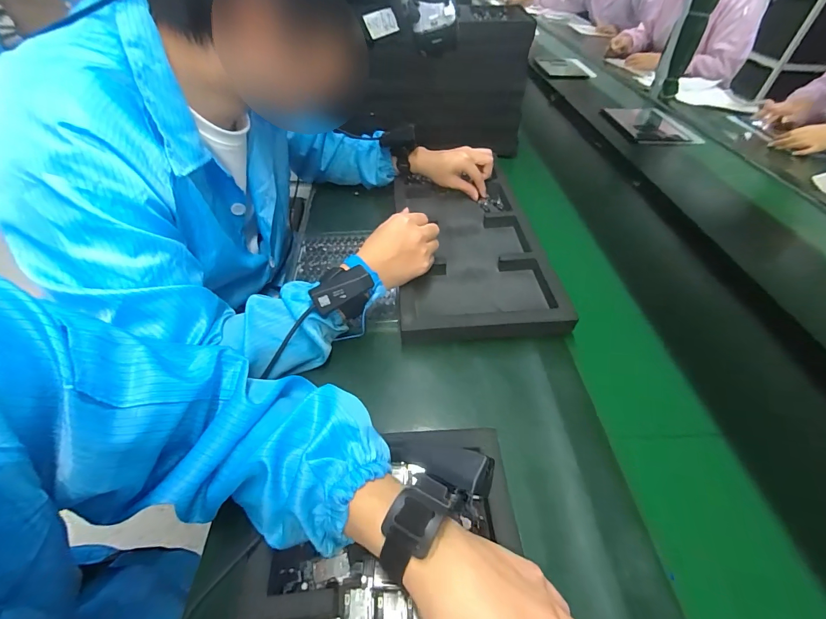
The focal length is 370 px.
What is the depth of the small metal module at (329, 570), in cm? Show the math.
Edges: (312, 568), (350, 568)
True span ≈ 3.1 cm
Apparent span = 350 - 312 = 38 px
Distance = focal length × true span / apparent span = 370 × 3.1 / 38 = 30.2 cm
